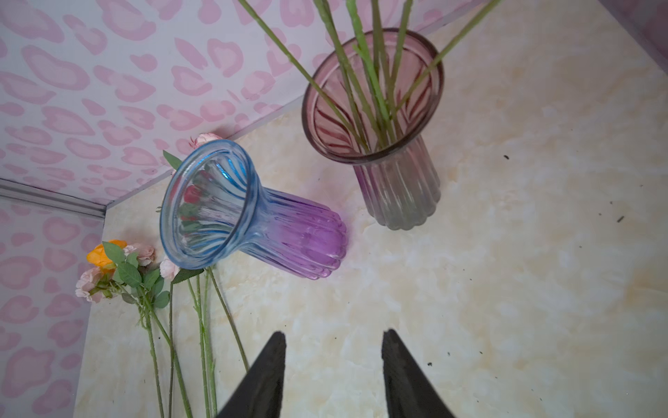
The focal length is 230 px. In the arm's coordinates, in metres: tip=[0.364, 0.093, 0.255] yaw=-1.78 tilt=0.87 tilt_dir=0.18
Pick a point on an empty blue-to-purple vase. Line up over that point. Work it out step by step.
Empty blue-to-purple vase: at (289, 239)
Going straight down, the gripper lands at: (405, 309)
Gap right in the image ≈ -0.092 m
Gap up in the image ≈ 0.067 m
Image right, in the arm's axes = (cos(yaw), sin(yaw)) = (cos(-1.78), sin(-1.78)) = (-0.208, -0.978)
Image up, in the arm's axes = (-sin(yaw), cos(yaw)) = (0.978, -0.208)
Move = gap right × image right + gap up × image up = -0.092 × (-0.208, -0.978) + 0.067 × (0.978, -0.208) = (0.085, 0.076) m
Goal = tip + move = (0.364, 0.093) + (0.085, 0.076) = (0.449, 0.169) m
Distance to move = √(0.085² + 0.076²) = 0.114 m
Lined up before the move (within 0.02 m)? 0.114 ≥ 0.02, so no
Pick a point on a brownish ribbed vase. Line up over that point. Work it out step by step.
Brownish ribbed vase: at (397, 188)
Going straight down, the gripper lands at: (405, 309)
Gap right in the image ≈ 0.018 m (measured parallel to the ground, though from here the point appears left of the landing spot)
Gap up in the image ≈ 0.110 m
Image right, in the arm's axes = (cos(yaw), sin(yaw)) = (cos(-1.78), sin(-1.78)) = (-0.208, -0.978)
Image up, in the arm's axes = (-sin(yaw), cos(yaw)) = (0.978, -0.208)
Move = gap right × image right + gap up × image up = 0.018 × (-0.208, -0.978) + 0.110 × (0.978, -0.208) = (0.104, -0.040) m
Goal = tip + move = (0.364, 0.093) + (0.104, -0.040) = (0.468, 0.053) m
Distance to move = √(0.104² + (-0.040)²) = 0.111 m
Lined up before the move (within 0.02 m)? 0.111 ≥ 0.02, so no
